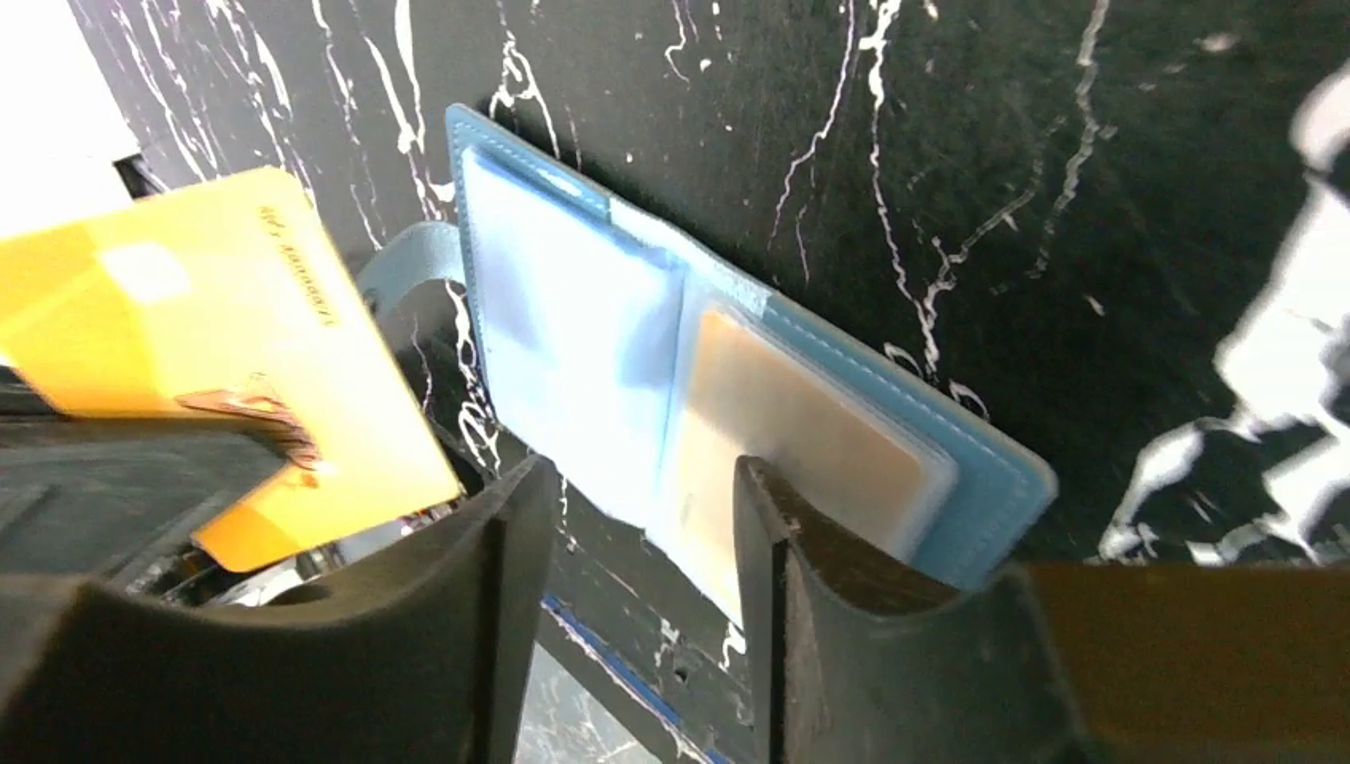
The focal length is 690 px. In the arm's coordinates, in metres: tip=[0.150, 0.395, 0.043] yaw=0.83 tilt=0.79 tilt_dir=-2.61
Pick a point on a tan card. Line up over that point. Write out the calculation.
Tan card: at (780, 422)
Going straight down, the gripper lands at: (700, 427)
Gap right in the image: about 0.021 m
Gap up in the image: about 0.014 m
Image right, in the arm's axes = (cos(yaw), sin(yaw)) = (cos(0.83), sin(0.83)) = (0.675, 0.738)
Image up, in the arm's axes = (-sin(yaw), cos(yaw)) = (-0.738, 0.675)
Move = gap right * image right + gap up * image up = 0.021 * (0.675, 0.738) + 0.014 * (-0.738, 0.675) = (0.004, 0.025) m
Target = tip + move = (0.150, 0.395) + (0.004, 0.025) = (0.154, 0.420) m
Distance to move = sqrt(0.004^2 + 0.025^2) = 0.025 m
Lined up before moving (within 0.02 m)? 0.025 >= 0.02, so no
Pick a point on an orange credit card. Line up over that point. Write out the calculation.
Orange credit card: at (206, 352)
Going straight down, the gripper lands at: (700, 427)
Gap right in the image: about -0.050 m
Gap up in the image: about 0.037 m
Image right, in the arm's axes = (cos(yaw), sin(yaw)) = (cos(0.83), sin(0.83)) = (0.675, 0.738)
Image up, in the arm's axes = (-sin(yaw), cos(yaw)) = (-0.738, 0.675)
Move = gap right * image right + gap up * image up = -0.050 * (0.675, 0.738) + 0.037 * (-0.738, 0.675) = (-0.061, -0.012) m
Target = tip + move = (0.150, 0.395) + (-0.061, -0.012) = (0.089, 0.383) m
Distance to move = sqrt((-0.061)^2 + (-0.012)^2) = 0.062 m
Lined up before moving (within 0.02 m)? 0.062 >= 0.02, so no
